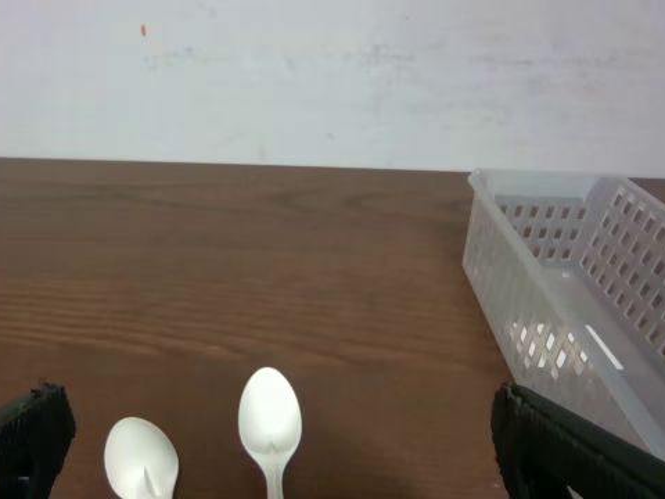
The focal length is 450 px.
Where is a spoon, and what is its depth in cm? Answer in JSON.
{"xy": [268, 404], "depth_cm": 27.1}
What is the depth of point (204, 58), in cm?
52.0
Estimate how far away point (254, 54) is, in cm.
51.2
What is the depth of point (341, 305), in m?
0.37
